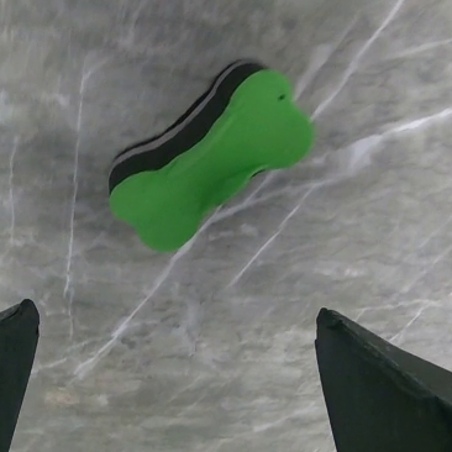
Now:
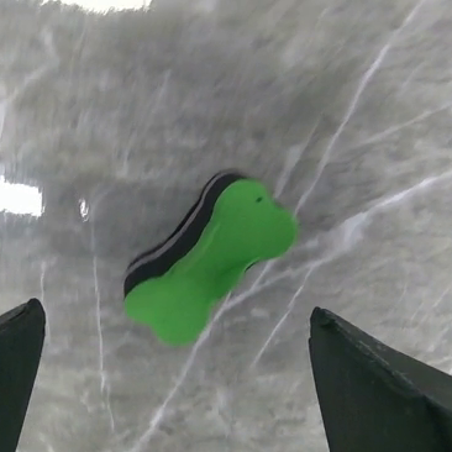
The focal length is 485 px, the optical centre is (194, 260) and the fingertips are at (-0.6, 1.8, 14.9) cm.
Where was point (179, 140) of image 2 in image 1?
[199, 12]
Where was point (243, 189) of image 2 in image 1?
[266, 82]
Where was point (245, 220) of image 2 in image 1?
[260, 120]
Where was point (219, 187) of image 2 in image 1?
[238, 76]
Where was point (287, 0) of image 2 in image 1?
out of view
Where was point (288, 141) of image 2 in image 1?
[318, 37]
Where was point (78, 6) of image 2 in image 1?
out of view
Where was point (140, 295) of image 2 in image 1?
[128, 191]
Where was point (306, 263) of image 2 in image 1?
[308, 182]
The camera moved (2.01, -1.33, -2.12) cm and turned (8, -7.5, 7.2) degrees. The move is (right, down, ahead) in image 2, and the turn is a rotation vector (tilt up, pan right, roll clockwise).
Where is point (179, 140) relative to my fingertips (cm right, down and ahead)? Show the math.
Match in image 1: (199, 12)
Lens distortion: small
Without the rotation = (199, 12) rotated by (-8, 7.5, -7.2) degrees = (235, 88)
Parallax in x = 235 - 179 = 56 px
Pixels from centre = 235 - 194 = 41 px
Depth = (focal length * move right - pixels from centre * move ahead) / parallax = (485 * 2.01 - 41 * (-2.12)) / 56 = (974.85 - (-86.92)) / 56 = 1061.77 / 56 = 19.0 cm
Right of the camera = (x - centre x) * depth / focal length = (179 - 194) * 19.0 / 485 = -0.6 cm
Down from the camera = (y - centre y) * depth / focal length = (140 - 260) * 19.0 / 485 = -4.7 cm
Offset = (right, down, depth) - fingertips = (-0.6, -4.7, 19.0) - (-0.6, 1.8, 14.9) = (0.0, -6.5, 4.1) cm
Is that point where the fingertips would close? no
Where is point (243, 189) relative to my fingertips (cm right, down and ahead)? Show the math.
Match in image 1: (266, 82)
Lens distortion: small
Without the rotation = (266, 82) rotated by (-8, 7.5, -7.2) degrees = (309, 141)
Parallax in x = 309 - 243 = 66 px
Pixels from centre = 309 - 194 = 115 px
Depth = (focal length * move right - pixels from centre * move ahead) / parallax = (485 * 2.01 - 115 * (-2.12)) / 66 = (974.85 - (-243.8)) / 66 = 1218.65 / 66 = 18.5 cm
Right of the camera = (x - centre x) * depth / focal length = (243 - 194) * 18.5 / 485 = 1.9 cm
Down from the camera = (y - centre y) * depth / focal length = (189 - 260) * 18.5 / 485 = -2.7 cm
Offset = (right, down, depth) - fingertips = (1.9, -2.7, 18.5) - (-0.6, 1.8, 14.9) = (2.5, -4.5, 3.6) cm
Is that point where the fingertips would close? no
